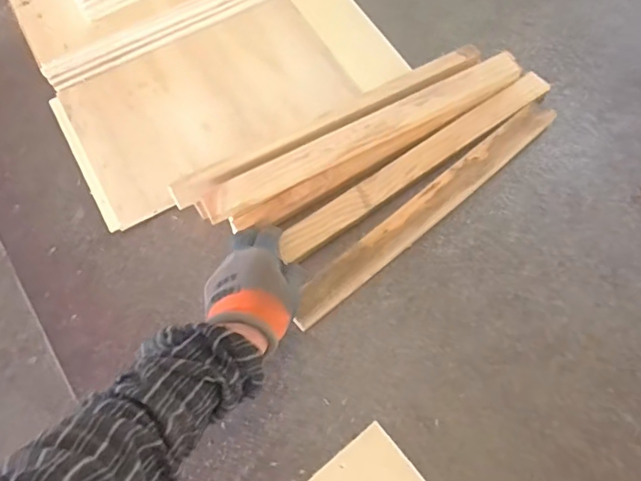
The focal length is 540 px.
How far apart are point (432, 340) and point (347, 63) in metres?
0.41

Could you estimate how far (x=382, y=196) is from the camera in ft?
2.19

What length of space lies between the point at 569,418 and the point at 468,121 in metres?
0.38

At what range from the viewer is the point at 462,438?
0.58 metres

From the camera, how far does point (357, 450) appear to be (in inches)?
21.29

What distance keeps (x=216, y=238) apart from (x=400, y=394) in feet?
0.94

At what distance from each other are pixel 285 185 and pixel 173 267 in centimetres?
17.2

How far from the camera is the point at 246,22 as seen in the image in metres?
0.78

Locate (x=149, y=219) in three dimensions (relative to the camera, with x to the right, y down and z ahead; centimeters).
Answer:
(-21.6, -2.6, 67.6)

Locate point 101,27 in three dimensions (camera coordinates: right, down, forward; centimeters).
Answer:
(-29.5, -28.8, 72.3)

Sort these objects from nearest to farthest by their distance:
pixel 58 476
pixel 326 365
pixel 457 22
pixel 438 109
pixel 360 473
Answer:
pixel 58 476 → pixel 360 473 → pixel 326 365 → pixel 438 109 → pixel 457 22

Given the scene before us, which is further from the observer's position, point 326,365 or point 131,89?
point 131,89

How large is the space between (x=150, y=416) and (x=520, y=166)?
550 mm

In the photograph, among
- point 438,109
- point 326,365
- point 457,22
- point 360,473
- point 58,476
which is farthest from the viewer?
point 457,22

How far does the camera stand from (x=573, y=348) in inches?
24.08

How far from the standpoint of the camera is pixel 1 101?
0.77 m

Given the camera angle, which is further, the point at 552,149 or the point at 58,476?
the point at 552,149

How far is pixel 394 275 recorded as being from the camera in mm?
642

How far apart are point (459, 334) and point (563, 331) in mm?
125

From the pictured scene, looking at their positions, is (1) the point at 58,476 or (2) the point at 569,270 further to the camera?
(2) the point at 569,270

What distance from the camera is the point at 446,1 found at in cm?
84.9

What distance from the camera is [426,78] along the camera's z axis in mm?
692

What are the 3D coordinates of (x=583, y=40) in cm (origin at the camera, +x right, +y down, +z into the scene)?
(38.7, -29.5, 78.9)
